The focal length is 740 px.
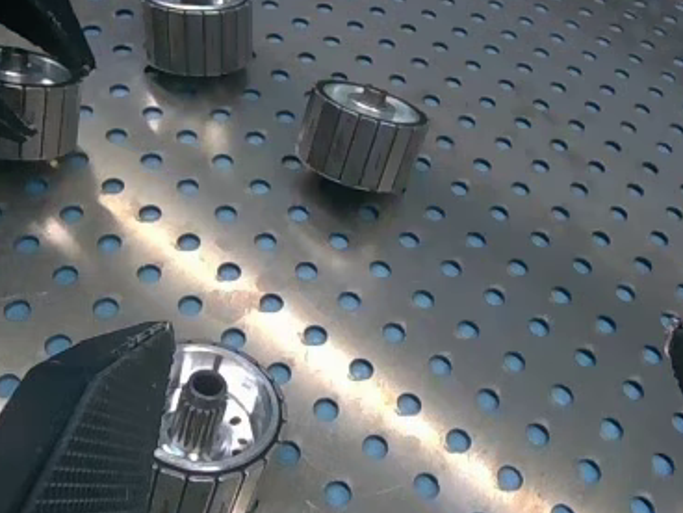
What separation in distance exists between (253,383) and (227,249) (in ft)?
0.217

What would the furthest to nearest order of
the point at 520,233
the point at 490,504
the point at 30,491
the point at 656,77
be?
the point at 656,77
the point at 520,233
the point at 490,504
the point at 30,491

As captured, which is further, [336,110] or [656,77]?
[656,77]

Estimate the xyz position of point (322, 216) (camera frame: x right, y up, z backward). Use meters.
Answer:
(-0.006, 0.013, -0.242)

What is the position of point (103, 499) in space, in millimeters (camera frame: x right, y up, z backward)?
(-24, -25, -74)

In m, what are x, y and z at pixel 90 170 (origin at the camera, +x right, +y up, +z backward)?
(-0.080, 0.027, -0.232)

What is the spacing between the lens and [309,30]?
12.04 inches

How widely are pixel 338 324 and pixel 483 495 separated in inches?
2.46

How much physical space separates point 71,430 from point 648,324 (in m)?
0.216

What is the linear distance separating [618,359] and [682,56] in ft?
0.666

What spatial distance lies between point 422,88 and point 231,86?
0.078m

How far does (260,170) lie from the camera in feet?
0.820

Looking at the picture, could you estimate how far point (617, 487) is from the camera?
0.202 meters

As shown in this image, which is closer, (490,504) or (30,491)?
(30,491)

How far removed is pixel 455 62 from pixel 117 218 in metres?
0.166

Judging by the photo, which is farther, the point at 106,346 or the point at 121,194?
the point at 121,194

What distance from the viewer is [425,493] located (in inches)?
7.42

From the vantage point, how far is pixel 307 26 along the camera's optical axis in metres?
0.308

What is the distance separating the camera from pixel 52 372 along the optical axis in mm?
78

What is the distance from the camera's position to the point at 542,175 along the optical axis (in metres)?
0.280

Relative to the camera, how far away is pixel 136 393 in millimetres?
88

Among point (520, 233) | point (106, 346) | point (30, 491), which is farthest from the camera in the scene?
point (520, 233)

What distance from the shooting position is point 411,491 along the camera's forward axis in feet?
0.617
